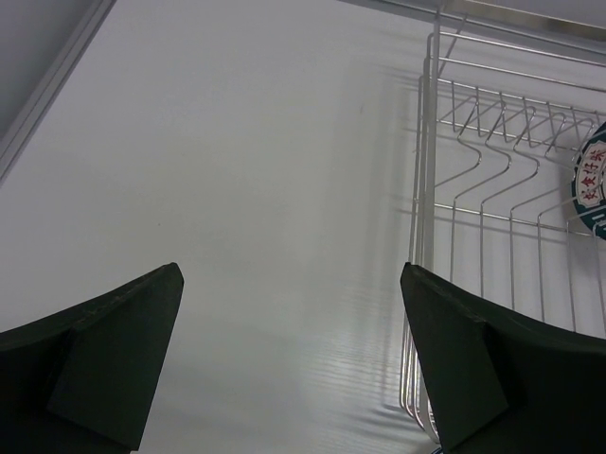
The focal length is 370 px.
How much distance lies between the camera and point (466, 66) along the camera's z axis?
1.589 ft

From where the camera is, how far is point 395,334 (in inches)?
13.54

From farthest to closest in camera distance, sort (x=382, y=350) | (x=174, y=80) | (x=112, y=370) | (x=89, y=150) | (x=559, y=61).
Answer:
(x=559, y=61) → (x=174, y=80) → (x=89, y=150) → (x=382, y=350) → (x=112, y=370)

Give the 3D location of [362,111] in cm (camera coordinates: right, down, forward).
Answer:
(6.6, -13.9, 44.0)

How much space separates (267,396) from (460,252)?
236mm

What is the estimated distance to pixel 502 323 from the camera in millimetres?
84

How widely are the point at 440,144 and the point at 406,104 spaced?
2.59 inches

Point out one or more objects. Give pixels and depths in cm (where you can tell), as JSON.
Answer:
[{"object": "dish rack", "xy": [428, 170]}, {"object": "teal-rimmed plate", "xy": [592, 184], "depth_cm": 40.5}]

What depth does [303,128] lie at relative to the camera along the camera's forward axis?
0.42 m

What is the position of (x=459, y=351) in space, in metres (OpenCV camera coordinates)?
(0.039, 0.032, 0.094)

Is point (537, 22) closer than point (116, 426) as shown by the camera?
No

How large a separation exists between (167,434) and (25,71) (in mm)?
437

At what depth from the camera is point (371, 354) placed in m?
0.34

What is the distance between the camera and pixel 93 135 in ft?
1.30

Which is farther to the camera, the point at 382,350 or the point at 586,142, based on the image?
the point at 586,142

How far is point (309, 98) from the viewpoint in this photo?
17.33 inches

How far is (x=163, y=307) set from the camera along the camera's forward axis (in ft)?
0.42

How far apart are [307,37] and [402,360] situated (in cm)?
40.5
